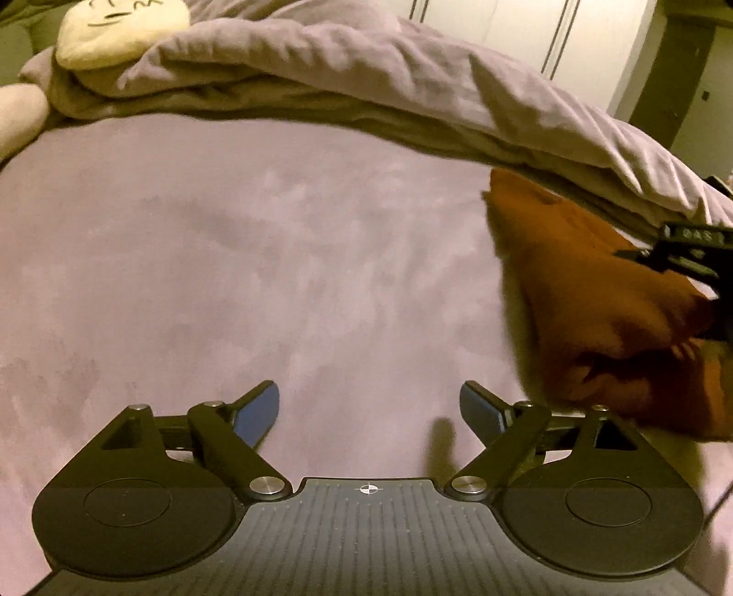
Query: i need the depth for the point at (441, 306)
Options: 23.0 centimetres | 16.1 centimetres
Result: 23.0 centimetres
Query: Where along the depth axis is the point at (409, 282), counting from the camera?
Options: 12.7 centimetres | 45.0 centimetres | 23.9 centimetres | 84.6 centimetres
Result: 23.9 centimetres
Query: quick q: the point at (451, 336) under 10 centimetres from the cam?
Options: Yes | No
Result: No
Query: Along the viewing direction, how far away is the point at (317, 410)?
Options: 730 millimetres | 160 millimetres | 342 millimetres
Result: 160 millimetres
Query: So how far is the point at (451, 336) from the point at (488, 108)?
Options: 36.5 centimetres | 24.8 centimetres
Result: 36.5 centimetres
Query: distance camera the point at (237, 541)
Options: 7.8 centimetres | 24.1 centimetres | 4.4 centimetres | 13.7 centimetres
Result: 4.4 centimetres
